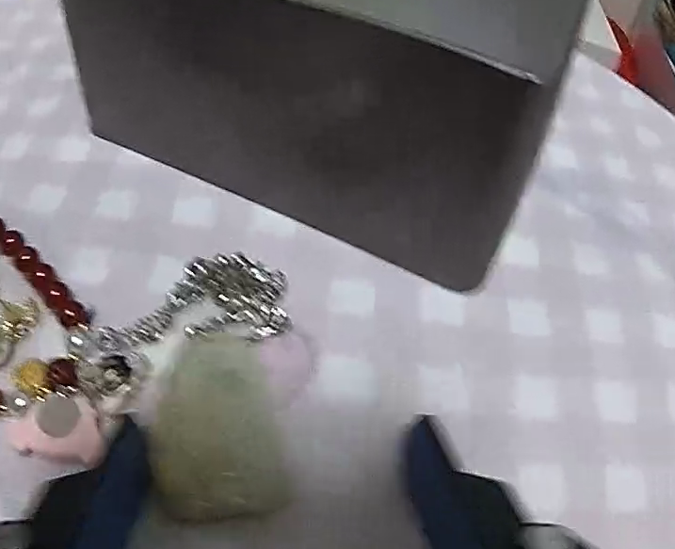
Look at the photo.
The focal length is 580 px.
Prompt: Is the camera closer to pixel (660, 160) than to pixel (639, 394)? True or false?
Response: False.

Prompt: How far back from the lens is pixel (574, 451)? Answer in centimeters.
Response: 13.0 cm.

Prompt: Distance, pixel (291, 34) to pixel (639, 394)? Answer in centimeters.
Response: 12.7 cm.

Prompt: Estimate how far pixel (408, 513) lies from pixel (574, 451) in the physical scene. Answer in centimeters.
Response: 4.5 cm.

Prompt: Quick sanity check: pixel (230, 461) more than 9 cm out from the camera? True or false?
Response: True.

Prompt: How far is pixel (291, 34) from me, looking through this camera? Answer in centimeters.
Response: 12.0 cm.

